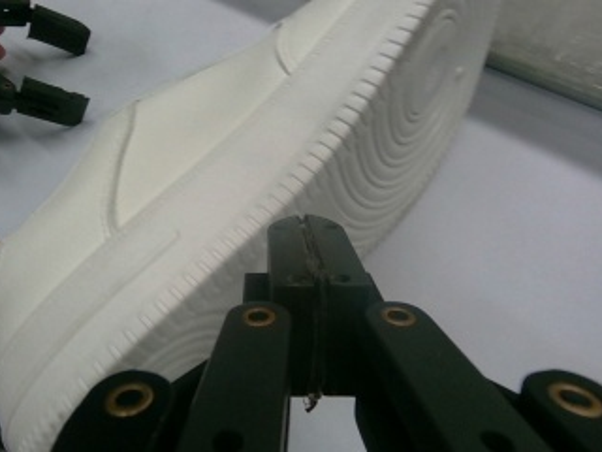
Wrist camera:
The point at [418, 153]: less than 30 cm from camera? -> yes
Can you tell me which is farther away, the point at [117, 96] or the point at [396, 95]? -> the point at [117, 96]
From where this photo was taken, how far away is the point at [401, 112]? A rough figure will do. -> 16 cm
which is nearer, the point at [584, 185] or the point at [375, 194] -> the point at [375, 194]
